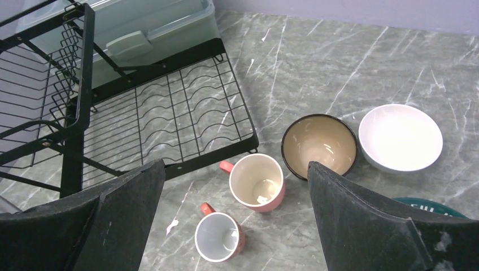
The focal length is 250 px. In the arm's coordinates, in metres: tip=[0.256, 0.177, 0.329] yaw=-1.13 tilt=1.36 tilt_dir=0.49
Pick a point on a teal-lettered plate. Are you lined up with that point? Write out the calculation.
Teal-lettered plate: at (428, 203)
Where the gripper would land if lowered straight down: (287, 228)
Offset right in the image ≈ 0.205 m
Offset up in the image ≈ 0.020 m
Image right, in the arm's axes = (cos(yaw), sin(yaw)) = (cos(-1.13), sin(-1.13)) = (0.427, -0.904)
Image up, in the arm's axes = (-sin(yaw), cos(yaw)) = (0.904, 0.427)
Move = offset right · image right + offset up · image up = 0.205 · (0.427, -0.904) + 0.020 · (0.904, 0.427) = (0.106, -0.177) m
Goal = tip + move = (0.256, 0.177) + (0.106, -0.177) = (0.362, 0.000) m
Distance to move = √(0.106² + (-0.177)²) = 0.206 m
Lined up (within 0.02 m)? 0.206 ≥ 0.02, so no
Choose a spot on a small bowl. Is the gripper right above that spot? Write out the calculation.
Small bowl: at (319, 140)
Where the gripper would land if lowered straight down: (287, 228)
Offset right in the image ≈ 0.074 m
Offset up in the image ≈ 0.146 m
Image right, in the arm's axes = (cos(yaw), sin(yaw)) = (cos(-1.13), sin(-1.13)) = (0.427, -0.904)
Image up, in the arm's axes = (-sin(yaw), cos(yaw)) = (0.904, 0.427)
Move = offset right · image right + offset up · image up = 0.074 · (0.427, -0.904) + 0.146 · (0.904, 0.427) = (0.164, -0.005) m
Goal = tip + move = (0.256, 0.177) + (0.164, -0.005) = (0.420, 0.172) m
Distance to move = √(0.164² + (-0.005)²) = 0.164 m
Lined up (within 0.02 m)? 0.164 ≥ 0.02, so no
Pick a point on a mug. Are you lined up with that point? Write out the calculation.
Mug: at (256, 180)
Where the gripper would land if lowered straight down: (287, 228)
Offset right in the image ≈ -0.048 m
Offset up in the image ≈ 0.085 m
Image right, in the arm's axes = (cos(yaw), sin(yaw)) = (cos(-1.13), sin(-1.13)) = (0.427, -0.904)
Image up, in the arm's axes = (-sin(yaw), cos(yaw)) = (0.904, 0.427)
Move = offset right · image right + offset up · image up = -0.048 · (0.427, -0.904) + 0.085 · (0.904, 0.427) = (0.056, 0.080) m
Goal = tip + move = (0.256, 0.177) + (0.056, 0.080) = (0.312, 0.257) m
Distance to move = √(0.056² + 0.080²) = 0.098 m
Lined up (within 0.02 m)? 0.098 ≥ 0.02, so no
